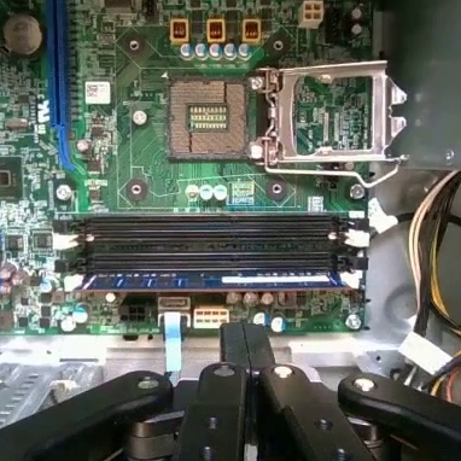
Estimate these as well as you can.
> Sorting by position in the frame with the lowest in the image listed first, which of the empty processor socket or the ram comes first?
the ram
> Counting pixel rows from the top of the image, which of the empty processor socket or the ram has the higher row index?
the ram
